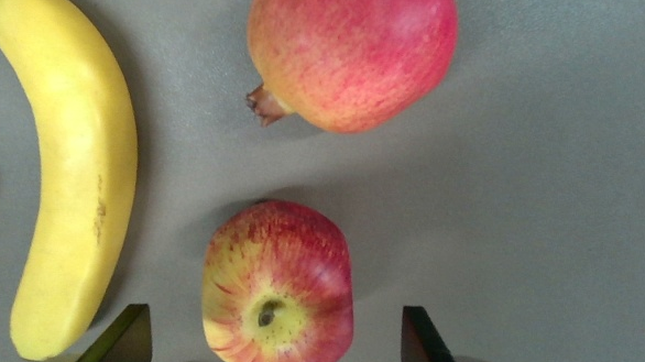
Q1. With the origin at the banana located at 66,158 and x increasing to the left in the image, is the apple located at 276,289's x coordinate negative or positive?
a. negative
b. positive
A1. a. negative

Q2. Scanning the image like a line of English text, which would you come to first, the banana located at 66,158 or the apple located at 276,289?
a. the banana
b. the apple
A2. a. the banana

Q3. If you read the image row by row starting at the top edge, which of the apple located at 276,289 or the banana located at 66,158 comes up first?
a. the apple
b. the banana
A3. b. the banana

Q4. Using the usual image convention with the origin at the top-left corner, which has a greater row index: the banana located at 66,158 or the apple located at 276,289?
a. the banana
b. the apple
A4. b. the apple

